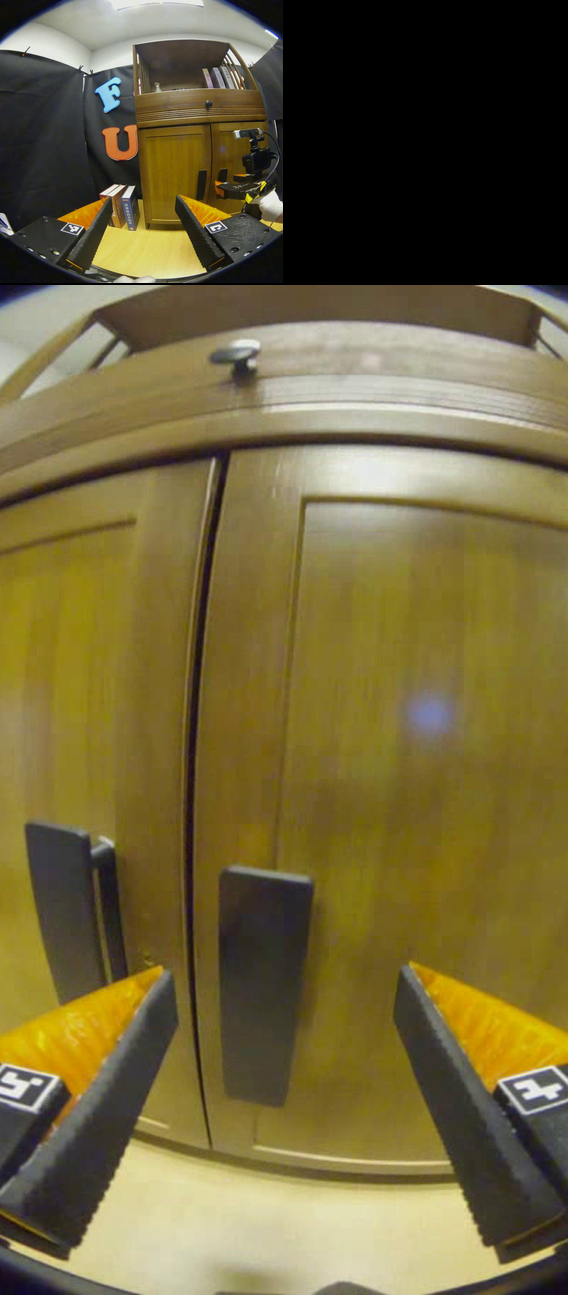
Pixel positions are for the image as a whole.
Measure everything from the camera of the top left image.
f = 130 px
Q1. Pixel x=69, y=142 — depth, in cm?
A1. 80.9 cm

Q2. Pixel x=100, y=104: how much farther than pixel x=205, y=82, in cm?
A2. 39.3 cm

Q3. Does pixel x=107, y=70 appear deeper in the image than pixel x=191, y=149?
A3. yep

Q4. Guess how far pixel x=106, y=191 is from the lens. Give it in cm.
A4. 54.8 cm

